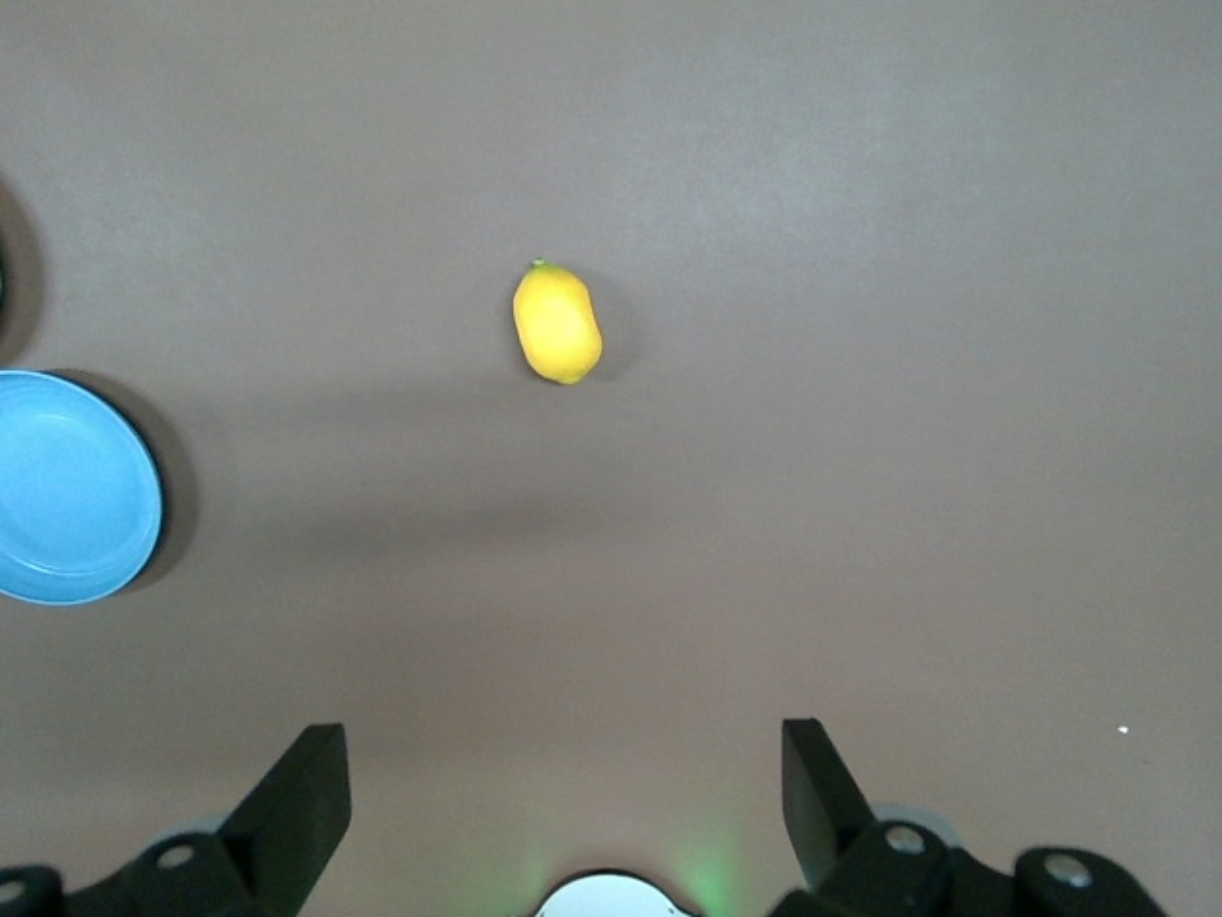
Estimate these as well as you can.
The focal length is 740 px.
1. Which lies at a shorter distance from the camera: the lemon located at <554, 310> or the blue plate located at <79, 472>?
the lemon
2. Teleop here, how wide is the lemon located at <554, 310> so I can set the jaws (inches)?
2.2 in
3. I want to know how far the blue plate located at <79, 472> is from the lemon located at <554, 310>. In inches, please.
16.9 in
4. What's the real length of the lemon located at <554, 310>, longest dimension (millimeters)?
95 mm
